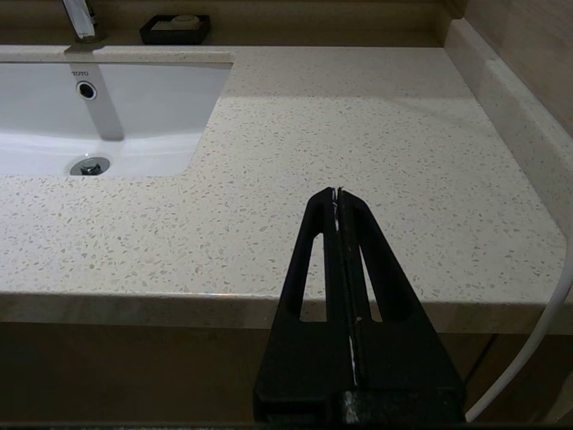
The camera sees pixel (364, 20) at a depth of 0.569 m.
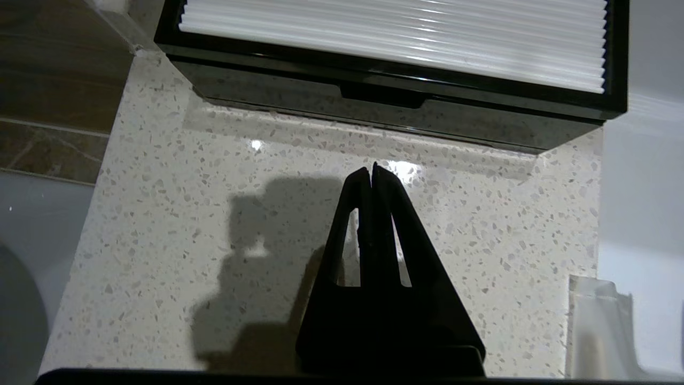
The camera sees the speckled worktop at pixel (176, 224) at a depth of 0.216 m.
